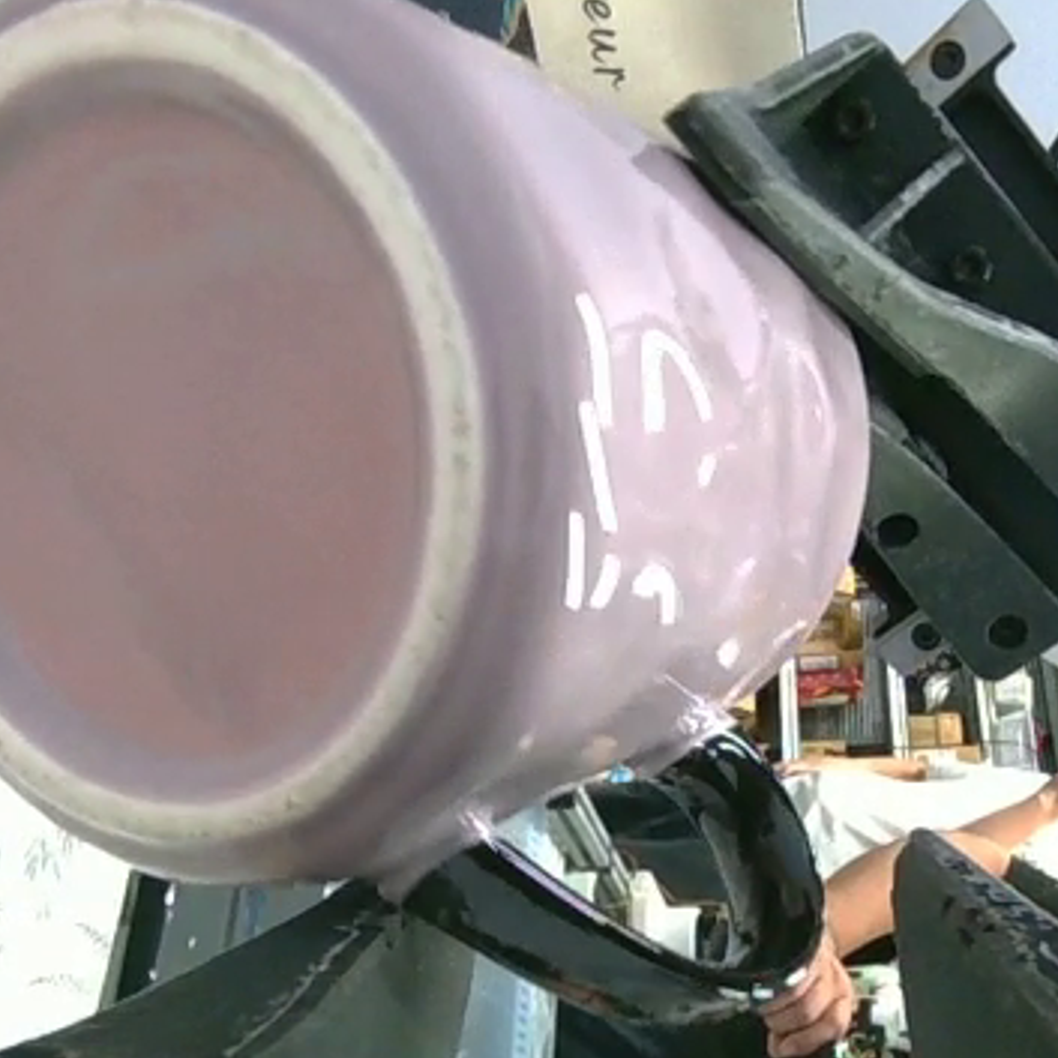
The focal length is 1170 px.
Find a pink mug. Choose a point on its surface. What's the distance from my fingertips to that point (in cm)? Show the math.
Where the fingertips would meet: at (678, 849), depth ≈ 14.9 cm
Pink mug: at (352, 463), depth ≈ 8.9 cm
Ahead = object depth - fingertip depth = 8.9 - 14.9 = -6.0 cm
Right of the fingertips ≈ -2.4 cm
Down from the fingertips ≈ -3.7 cm
Total distance = √(ahead² + right² + down²) = √((-6.0)² + (-2.4)² + (-3.7)²) = 7.4 cm
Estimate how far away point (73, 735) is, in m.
0.102
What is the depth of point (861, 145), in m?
0.185
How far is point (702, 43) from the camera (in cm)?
45.1
